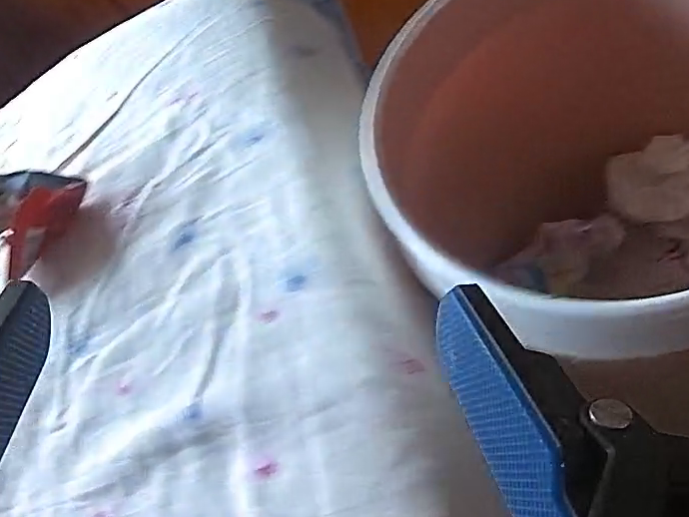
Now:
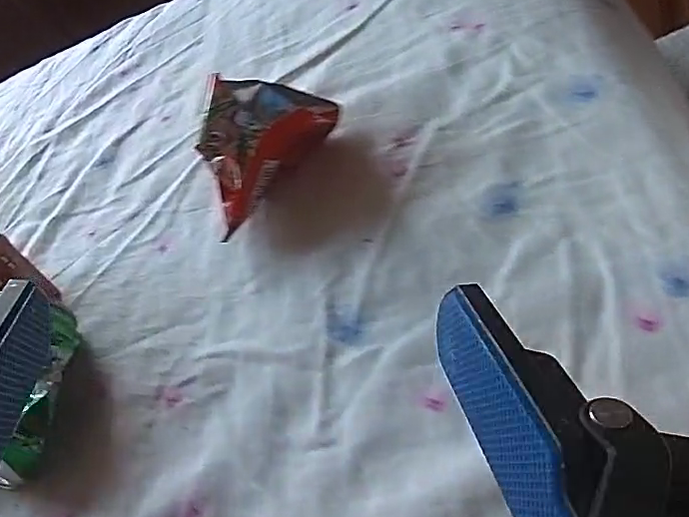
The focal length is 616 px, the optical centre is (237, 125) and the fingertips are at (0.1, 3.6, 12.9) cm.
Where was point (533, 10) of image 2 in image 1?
[232, 74]
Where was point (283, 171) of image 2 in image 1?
[50, 238]
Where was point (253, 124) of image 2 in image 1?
[20, 205]
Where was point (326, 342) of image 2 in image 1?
[64, 357]
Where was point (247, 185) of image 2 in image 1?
[17, 252]
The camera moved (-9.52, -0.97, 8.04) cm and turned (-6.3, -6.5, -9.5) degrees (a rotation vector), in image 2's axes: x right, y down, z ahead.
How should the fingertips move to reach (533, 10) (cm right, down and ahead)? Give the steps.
In image 1: (232, 74)
Lens distortion: too large to triangulate
Depth ≈ 26.6 cm
Right of the camera ≈ 14.1 cm
Down from the camera ≈ -5.5 cm
From the fingertips = (right, down, depth) − fingertips = (14.1, -5.5, 26.6) − (0.1, 3.6, 12.9) = (14.0, -9.1, 13.7) cm
Between the fingers? no
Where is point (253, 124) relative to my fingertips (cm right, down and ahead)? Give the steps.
In image 1: (20, 205)
Lens distortion: too large to triangulate
Depth ≈ 26.8 cm
Right of the camera = (x − centre x) × depth ÷ focal length = (253 − 237) × 26.8 ÷ 616 = 0.7 cm
Down from the camera = (y − centre y) × depth ÷ focal length = (124 − 125) × 26.8 ÷ 616 = 0.0 cm
From the fingertips = (right, down, depth) − fingertips = (0.7, 0.0, 26.8) − (0.1, 3.6, 12.9) = (0.6, -3.6, 13.9) cm
Between the fingers? no
